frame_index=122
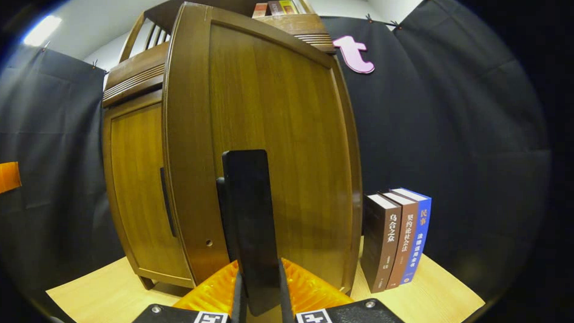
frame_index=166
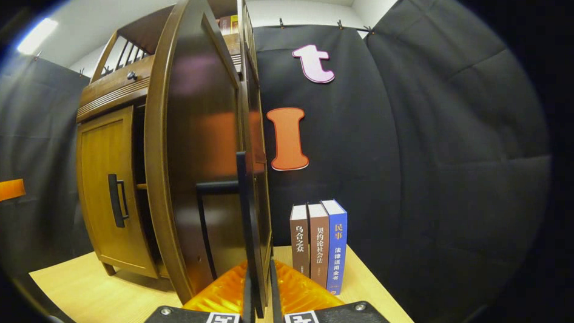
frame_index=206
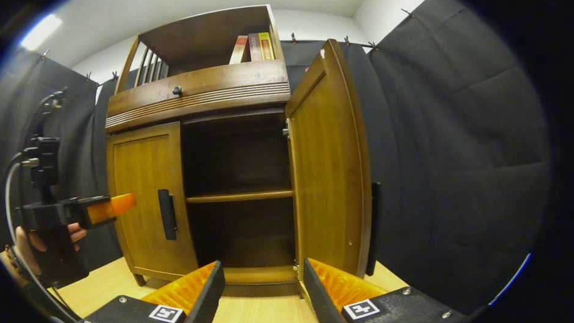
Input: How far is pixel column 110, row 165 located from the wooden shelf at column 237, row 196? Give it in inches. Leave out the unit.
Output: 16.6
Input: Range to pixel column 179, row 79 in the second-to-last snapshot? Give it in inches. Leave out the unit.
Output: 4.2
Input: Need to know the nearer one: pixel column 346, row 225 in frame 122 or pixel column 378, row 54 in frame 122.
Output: pixel column 346, row 225 in frame 122
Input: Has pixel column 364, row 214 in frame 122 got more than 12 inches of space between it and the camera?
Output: yes
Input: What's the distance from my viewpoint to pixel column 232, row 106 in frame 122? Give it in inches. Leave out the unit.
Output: 6.5
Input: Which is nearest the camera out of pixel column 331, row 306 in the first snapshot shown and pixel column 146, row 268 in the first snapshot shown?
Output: pixel column 331, row 306 in the first snapshot shown
